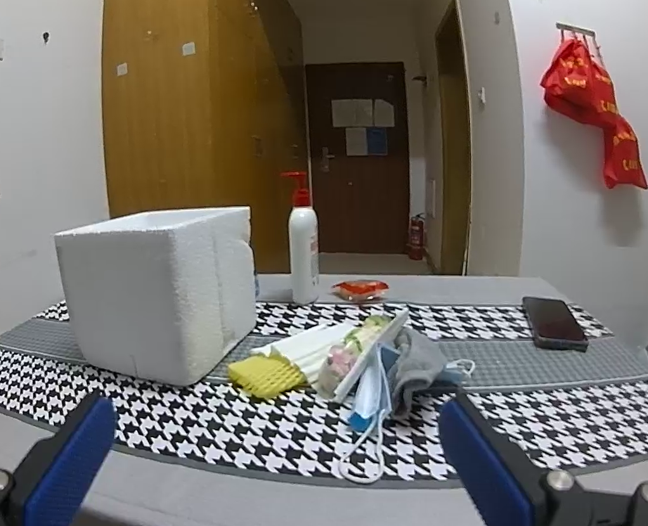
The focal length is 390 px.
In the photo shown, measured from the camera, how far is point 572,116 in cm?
120.8

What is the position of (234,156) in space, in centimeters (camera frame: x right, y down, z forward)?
(-43.0, -53.3, 183.8)

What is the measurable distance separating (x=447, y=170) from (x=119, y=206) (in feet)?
7.534

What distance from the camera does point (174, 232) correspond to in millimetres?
321

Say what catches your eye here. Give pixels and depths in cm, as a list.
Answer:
- foam box (155, 291): 33.4 cm

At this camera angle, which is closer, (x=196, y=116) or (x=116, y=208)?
(x=196, y=116)

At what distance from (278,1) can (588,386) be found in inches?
130.16

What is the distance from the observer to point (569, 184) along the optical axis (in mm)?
1311

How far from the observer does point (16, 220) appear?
1.094 meters

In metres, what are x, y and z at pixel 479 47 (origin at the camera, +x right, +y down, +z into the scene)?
(0.836, -1.116, 1.678)

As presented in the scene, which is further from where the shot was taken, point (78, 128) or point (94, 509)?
point (78, 128)

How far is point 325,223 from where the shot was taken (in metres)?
4.178

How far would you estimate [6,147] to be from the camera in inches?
39.72

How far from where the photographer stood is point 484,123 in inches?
71.06

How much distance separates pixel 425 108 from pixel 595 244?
2591 millimetres

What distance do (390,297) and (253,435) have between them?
37.3 centimetres

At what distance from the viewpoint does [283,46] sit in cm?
287.5

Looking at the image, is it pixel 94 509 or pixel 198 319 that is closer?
pixel 94 509
